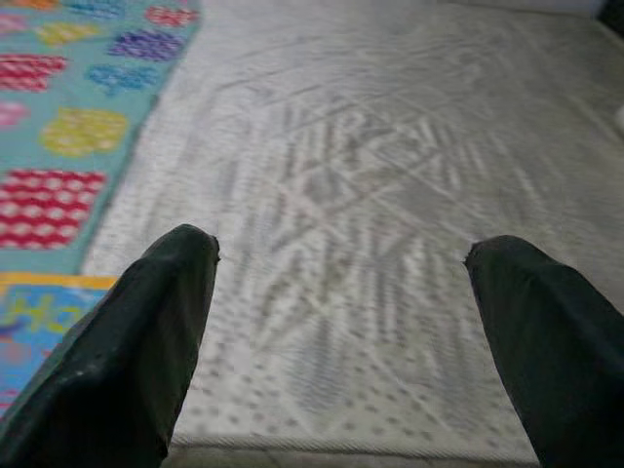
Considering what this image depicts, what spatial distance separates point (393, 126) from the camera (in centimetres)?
74.1

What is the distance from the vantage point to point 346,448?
36.1cm

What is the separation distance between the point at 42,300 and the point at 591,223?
750 mm

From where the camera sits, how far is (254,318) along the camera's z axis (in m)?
0.44

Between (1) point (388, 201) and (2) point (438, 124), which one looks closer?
(1) point (388, 201)

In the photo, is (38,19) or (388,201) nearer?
(388,201)

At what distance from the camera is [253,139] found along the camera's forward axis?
0.66m

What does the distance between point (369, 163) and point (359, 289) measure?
0.25 meters

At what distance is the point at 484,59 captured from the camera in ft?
3.31

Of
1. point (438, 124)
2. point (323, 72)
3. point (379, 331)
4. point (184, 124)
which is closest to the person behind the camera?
point (379, 331)

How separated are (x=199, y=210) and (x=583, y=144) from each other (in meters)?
0.74

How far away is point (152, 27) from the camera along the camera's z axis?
0.91 meters

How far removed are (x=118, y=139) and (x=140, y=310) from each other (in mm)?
644

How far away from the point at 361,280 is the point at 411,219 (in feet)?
0.46

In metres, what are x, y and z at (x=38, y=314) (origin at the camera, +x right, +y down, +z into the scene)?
(-0.284, 0.086, 0.412)

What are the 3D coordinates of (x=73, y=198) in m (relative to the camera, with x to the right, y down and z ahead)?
(-0.319, -0.044, 0.531)

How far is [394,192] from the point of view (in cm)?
61.0

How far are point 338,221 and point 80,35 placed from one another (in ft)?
2.37

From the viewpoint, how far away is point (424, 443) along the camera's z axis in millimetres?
370

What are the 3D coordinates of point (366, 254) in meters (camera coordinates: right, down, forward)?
(0.070, 0.031, 0.517)

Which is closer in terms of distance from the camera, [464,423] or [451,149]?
[464,423]

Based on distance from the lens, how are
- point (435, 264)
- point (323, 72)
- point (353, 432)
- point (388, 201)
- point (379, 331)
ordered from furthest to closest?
point (323, 72) > point (388, 201) > point (435, 264) > point (379, 331) > point (353, 432)

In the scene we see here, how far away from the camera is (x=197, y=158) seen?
2.013ft
